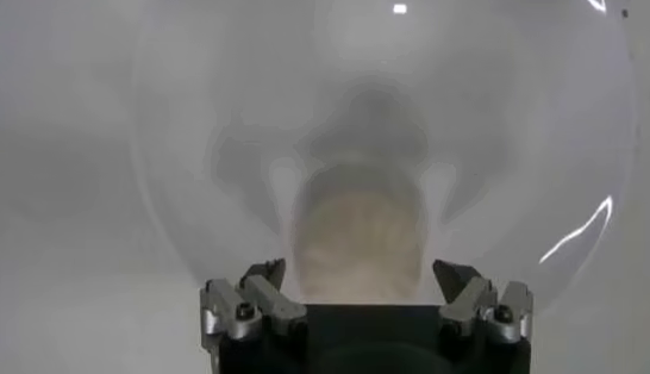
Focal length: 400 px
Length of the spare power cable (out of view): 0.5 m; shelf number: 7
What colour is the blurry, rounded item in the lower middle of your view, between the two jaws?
It is a pale beige colour.
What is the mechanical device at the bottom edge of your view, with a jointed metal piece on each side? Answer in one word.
Gripper
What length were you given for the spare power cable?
0.5 m
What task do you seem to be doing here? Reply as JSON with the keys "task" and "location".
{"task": "picking up or placing a rounded, bun-like item", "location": "over a shiny round dish"}
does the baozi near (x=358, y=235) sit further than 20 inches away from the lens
No.
